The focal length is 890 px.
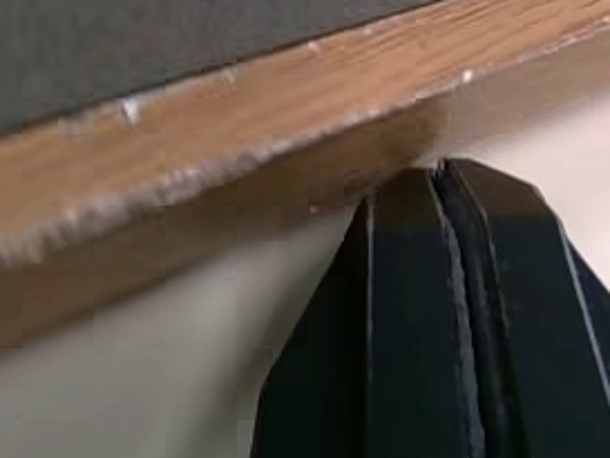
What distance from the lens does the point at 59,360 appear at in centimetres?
9.2

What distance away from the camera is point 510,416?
61 mm

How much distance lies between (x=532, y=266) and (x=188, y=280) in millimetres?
38

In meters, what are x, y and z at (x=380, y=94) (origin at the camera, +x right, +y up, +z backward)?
(0.007, 0.013, -0.083)

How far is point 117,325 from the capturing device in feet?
0.309

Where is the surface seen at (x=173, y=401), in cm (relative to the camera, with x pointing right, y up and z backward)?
(-1.3, -1.7, -9.2)

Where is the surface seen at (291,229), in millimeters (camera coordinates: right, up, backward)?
(-1, 0, -93)

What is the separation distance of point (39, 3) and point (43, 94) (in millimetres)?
11

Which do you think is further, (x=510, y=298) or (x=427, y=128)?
(x=427, y=128)

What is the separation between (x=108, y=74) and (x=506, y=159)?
0.165 ft

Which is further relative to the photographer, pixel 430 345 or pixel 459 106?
pixel 459 106

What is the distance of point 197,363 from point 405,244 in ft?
0.103

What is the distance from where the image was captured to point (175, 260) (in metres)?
0.086

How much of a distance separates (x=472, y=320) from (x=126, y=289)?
35 mm

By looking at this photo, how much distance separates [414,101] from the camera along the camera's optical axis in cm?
8.4

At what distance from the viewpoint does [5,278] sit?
72 millimetres

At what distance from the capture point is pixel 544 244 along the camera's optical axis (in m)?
0.073

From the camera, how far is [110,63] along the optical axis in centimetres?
8.0

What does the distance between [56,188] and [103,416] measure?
0.093 feet

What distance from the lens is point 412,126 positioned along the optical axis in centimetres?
8.7
